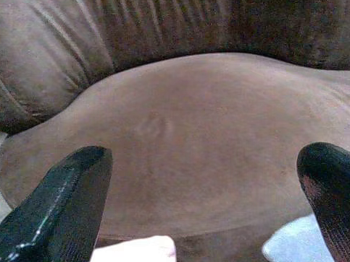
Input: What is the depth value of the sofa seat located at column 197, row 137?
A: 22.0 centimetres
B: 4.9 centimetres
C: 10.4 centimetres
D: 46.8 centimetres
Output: D
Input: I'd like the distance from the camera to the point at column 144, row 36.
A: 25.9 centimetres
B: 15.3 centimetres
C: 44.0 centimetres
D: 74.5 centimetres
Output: D
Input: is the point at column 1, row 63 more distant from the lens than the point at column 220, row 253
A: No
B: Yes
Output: B
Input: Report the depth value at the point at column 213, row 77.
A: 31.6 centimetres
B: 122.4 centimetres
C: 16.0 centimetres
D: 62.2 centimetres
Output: D
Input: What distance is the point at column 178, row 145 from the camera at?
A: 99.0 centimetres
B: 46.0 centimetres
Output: B
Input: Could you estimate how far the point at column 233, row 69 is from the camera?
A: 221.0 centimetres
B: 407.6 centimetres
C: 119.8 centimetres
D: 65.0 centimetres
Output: D
